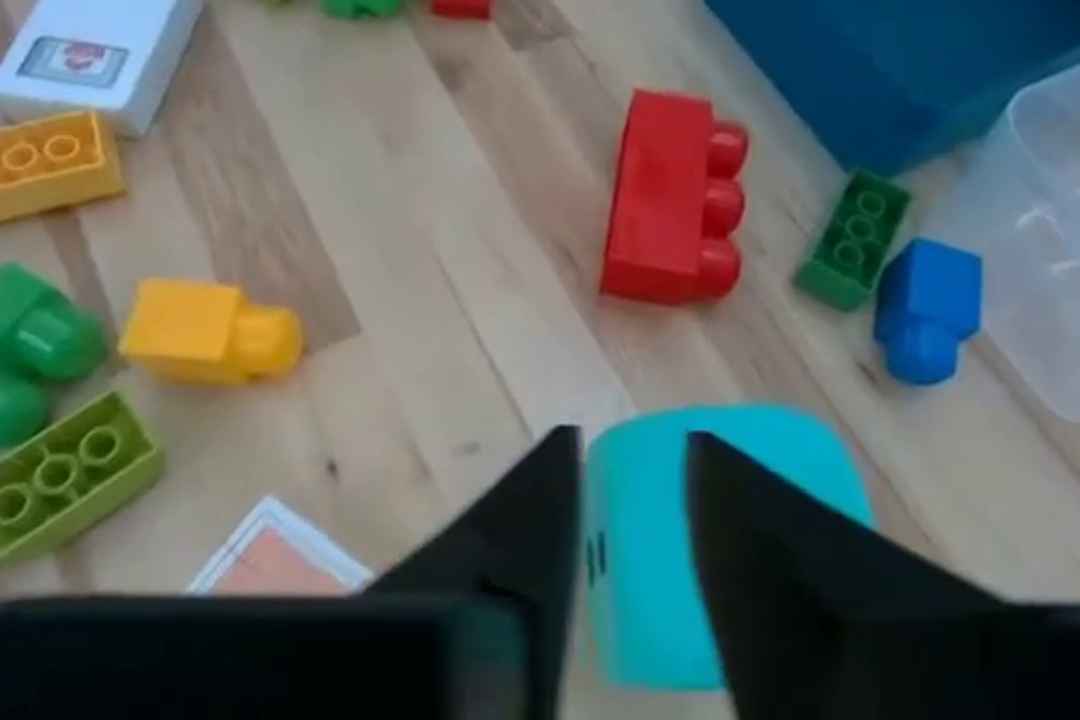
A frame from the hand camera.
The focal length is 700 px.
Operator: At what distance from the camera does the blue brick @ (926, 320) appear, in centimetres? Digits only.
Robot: 29
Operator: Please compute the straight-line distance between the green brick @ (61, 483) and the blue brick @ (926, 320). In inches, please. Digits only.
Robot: 13
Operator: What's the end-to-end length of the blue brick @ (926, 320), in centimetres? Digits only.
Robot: 6
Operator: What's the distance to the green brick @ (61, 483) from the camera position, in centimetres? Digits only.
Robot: 25
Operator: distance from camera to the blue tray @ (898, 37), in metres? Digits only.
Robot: 0.41
